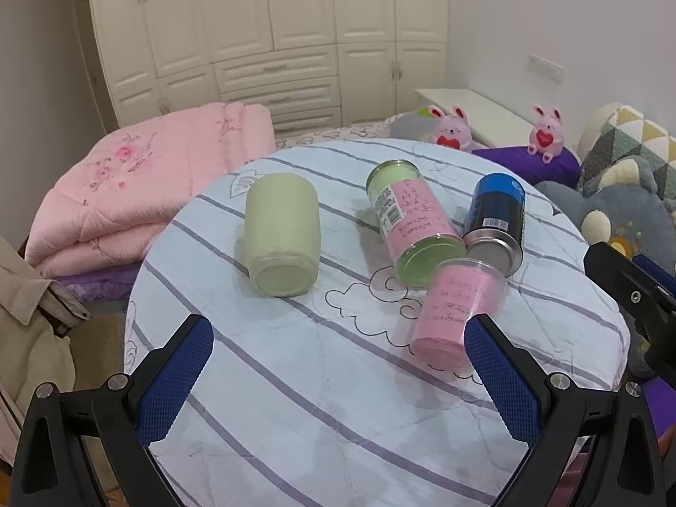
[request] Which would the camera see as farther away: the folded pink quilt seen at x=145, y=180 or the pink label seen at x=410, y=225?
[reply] The folded pink quilt
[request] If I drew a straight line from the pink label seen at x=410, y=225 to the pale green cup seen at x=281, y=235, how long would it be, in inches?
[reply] ~4 inches
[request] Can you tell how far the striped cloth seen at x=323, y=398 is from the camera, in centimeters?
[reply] ~20 centimeters
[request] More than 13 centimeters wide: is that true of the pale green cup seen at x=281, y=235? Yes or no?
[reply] No
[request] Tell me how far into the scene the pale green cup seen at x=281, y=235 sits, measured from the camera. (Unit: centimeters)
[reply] ~26 centimeters
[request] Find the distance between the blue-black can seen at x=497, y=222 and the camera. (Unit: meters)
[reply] ~0.25 meters
